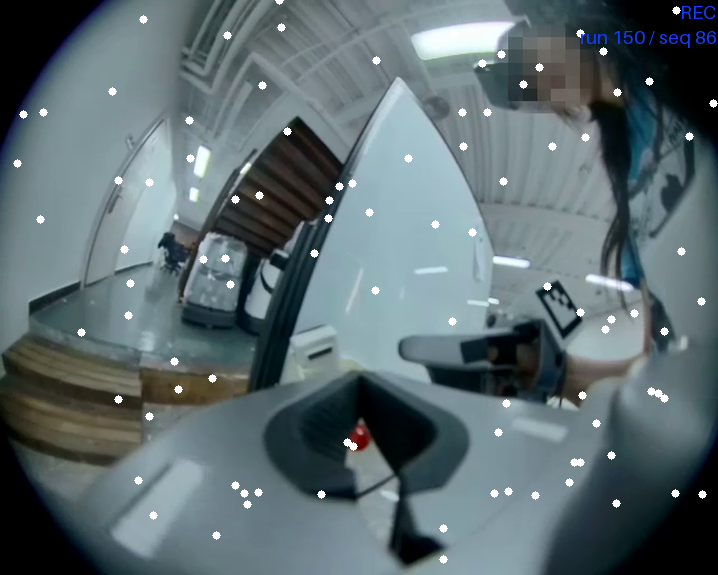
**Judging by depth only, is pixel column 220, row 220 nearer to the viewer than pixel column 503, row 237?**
yes

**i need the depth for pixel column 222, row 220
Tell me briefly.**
Depth: 2.05 metres.

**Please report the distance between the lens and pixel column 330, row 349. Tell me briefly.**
Somewhere near 0.20 metres.

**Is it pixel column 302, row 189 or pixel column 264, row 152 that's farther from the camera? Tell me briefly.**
Pixel column 302, row 189, I'd say.

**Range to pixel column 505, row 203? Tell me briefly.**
Depth: 1.74 metres.

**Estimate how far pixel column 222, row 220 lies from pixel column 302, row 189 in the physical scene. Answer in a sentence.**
It comes to 1.32 metres.

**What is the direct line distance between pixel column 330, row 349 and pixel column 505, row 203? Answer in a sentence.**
It comes to 2.80 metres.

